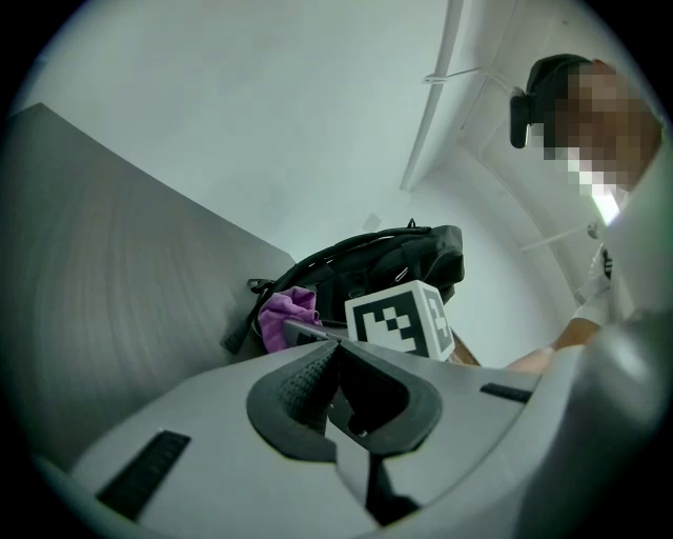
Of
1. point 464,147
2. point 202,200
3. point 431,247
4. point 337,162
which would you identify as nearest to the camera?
point 431,247

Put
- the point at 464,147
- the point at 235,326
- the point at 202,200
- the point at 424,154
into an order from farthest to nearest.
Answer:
1. the point at 464,147
2. the point at 424,154
3. the point at 202,200
4. the point at 235,326

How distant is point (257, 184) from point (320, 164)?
0.303 metres

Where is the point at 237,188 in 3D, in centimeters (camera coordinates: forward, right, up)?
(46.3, -34.4, 26.1)

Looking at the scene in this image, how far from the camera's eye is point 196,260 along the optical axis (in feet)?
0.808

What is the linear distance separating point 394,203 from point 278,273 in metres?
1.768

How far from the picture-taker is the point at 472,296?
62.76 inches

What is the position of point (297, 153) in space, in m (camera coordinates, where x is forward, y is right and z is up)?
(0.520, -0.153, 0.423)

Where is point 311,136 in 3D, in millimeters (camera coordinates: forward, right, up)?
(497, -96, 483)

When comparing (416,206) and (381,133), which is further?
(416,206)

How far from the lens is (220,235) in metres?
0.403

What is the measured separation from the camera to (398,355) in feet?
0.268

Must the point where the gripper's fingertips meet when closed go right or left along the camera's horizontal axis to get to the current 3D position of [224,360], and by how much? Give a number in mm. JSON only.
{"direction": "left", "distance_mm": 154}

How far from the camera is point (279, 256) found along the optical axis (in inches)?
31.12

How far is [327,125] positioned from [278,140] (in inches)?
8.43

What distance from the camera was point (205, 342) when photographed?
0.517 ft

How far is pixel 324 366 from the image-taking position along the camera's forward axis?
8.4 cm

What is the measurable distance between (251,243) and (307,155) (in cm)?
42.1

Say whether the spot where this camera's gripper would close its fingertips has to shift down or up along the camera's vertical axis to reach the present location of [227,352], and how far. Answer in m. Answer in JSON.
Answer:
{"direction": "down", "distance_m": 0.066}

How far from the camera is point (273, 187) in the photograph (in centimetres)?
57.8

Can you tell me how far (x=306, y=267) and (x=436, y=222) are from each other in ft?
6.717

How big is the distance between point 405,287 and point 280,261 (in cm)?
70.8

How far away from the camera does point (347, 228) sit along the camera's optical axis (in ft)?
4.973

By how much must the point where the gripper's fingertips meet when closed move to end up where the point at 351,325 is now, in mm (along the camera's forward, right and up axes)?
(11, 3, 5)

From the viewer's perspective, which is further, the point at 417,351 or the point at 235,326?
the point at 235,326

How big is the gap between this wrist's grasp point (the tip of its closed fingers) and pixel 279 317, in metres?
0.141
